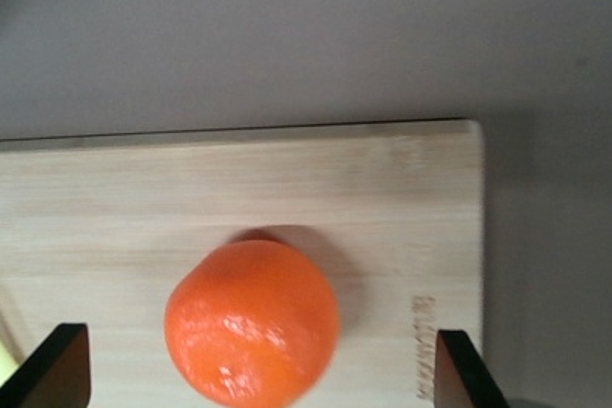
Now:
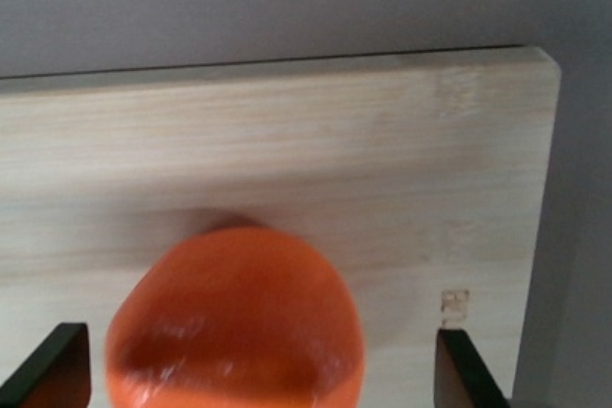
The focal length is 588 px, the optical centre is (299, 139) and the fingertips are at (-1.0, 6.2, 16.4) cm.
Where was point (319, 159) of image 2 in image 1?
[313, 195]
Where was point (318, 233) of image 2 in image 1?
[315, 247]
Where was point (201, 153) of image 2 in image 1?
[233, 188]
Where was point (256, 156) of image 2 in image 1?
[270, 192]
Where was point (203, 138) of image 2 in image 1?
[234, 178]
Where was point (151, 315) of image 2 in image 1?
[191, 293]
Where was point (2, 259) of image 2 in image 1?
[109, 252]
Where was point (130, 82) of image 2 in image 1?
[189, 140]
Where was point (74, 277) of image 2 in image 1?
[154, 267]
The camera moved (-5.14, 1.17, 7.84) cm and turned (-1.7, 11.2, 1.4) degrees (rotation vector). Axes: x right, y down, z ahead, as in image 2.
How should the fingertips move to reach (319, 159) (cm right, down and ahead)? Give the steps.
Match in image 1: (313, 195)
Lens distortion: small
Corrected for the turn = (313, 195) rotated by (1.7, -11.2, -1.4) degrees = (198, 179)
Parallax in x = 198 - 319 = -121 px
Pixels from centre = 198 - 299 = -101 px
Depth = (focal length · move right - pixels from centre · move ahead) / parallax = (588 · (-5.14) - (-101) · 7.84) / (-121) = (-3022.32 - (-791.84)) / (-121) = -2230.48 / (-121) = 18.4 cm
Right of the camera = (x - centre x) · depth / focal length = (319 - 299) · 18.4 / 588 = 0.6 cm
Down from the camera = (y - centre y) · depth / focal length = (159 - 139) · 18.4 / 588 = 0.6 cm
From the fingertips = (right, down, depth) - fingertips = (0.6, 0.6, 18.4) - (-1.0, 6.2, 16.4) = (1.6, -5.6, 2.0) cm
Between the fingers? no
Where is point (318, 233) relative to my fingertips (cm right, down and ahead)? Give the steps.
Match in image 1: (315, 247)
Lens distortion: small
Corrected for the turn = (315, 247) rotated by (1.7, -11.2, -1.4) degrees = (202, 231)
Parallax in x = 202 - 318 = -116 px
Pixels from centre = 202 - 299 = -97 px
Depth = (focal length · move right - pixels from centre · move ahead) / parallax = (588 · (-5.14) - (-97) · 7.84) / (-116) = (-3022.32 - (-760.48)) / (-116) = -2261.84 / (-116) = 19.5 cm
Right of the camera = (x - centre x) · depth / focal length = (318 - 299) · 19.5 / 588 = 0.6 cm
Down from the camera = (y - centre y) · depth / focal length = (233 - 139) · 19.5 / 588 = 3.1 cm
From the fingertips = (right, down, depth) - fingertips = (0.6, 3.1, 19.5) - (-1.0, 6.2, 16.4) = (1.6, -3.1, 3.1) cm
Between the fingers? no
